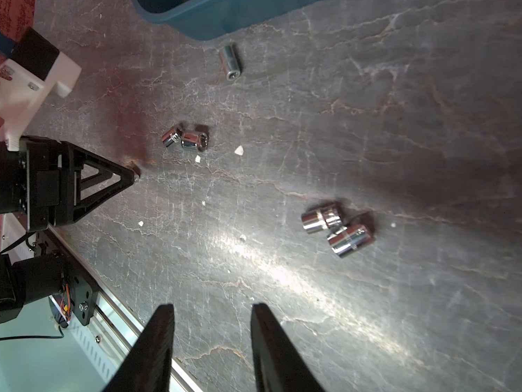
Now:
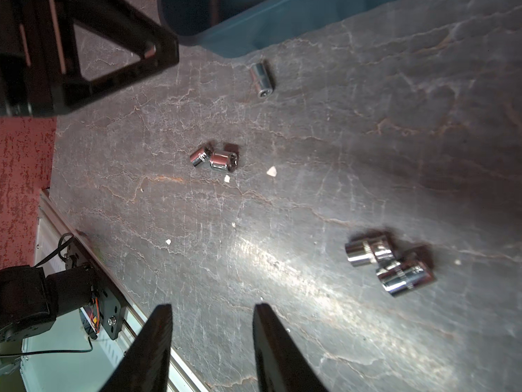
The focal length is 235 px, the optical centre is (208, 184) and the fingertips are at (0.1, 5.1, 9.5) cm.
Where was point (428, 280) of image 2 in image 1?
[369, 240]
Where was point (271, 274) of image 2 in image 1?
[237, 248]
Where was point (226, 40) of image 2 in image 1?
[196, 22]
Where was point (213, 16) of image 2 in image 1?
out of view
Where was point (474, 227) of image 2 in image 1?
[406, 193]
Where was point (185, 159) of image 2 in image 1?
[157, 140]
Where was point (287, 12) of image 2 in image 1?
out of view
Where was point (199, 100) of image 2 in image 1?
[171, 82]
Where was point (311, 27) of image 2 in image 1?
[275, 13]
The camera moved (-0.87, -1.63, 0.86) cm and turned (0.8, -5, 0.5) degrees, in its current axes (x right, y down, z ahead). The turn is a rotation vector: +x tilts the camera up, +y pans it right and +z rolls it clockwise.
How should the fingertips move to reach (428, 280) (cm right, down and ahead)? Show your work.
In image 1: (369, 240)
Lens distortion: small
Corrected for the turn = (369, 240) rotated by (-0.8, 5, -0.5) degrees = (402, 246)
Disparity in y = 246 - 280 = -34 px
Pixels from centre = 246 - 184 = 62 px
Depth = (focal length * move down - pixels from centre * move ahead) / disparity = (235 * (-1.63) - 62 * 0.86) / (-34) = (-383.05 - 53.32) / (-34) = -436.37 / (-34) = 12.8 cm
Right of the camera ≈ 12.1 cm
Down from the camera ≈ 4.9 cm
From the fingertips = (right, down, depth) - fingertips = (12.1, 4.9, 12.8) - (0.1, 5.1, 9.5) = (12.0, -0.2, 3.3) cm
Is that point where the fingertips would close? no
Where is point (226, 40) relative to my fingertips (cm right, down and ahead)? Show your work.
In image 1: (196, 22)
Lens distortion: small, but non-square pixels can throw off triangulation
Depth by eye ≈ 18.0 cm
Right of the camera ≈ 1.4 cm
Down from the camera ≈ -10.2 cm
From the fingertips = (right, down, depth) - fingertips = (1.4, -10.2, 18.0) - (0.1, 5.1, 9.5) = (1.3, -15.3, 8.5) cm
Is that point where the fingertips would close? no
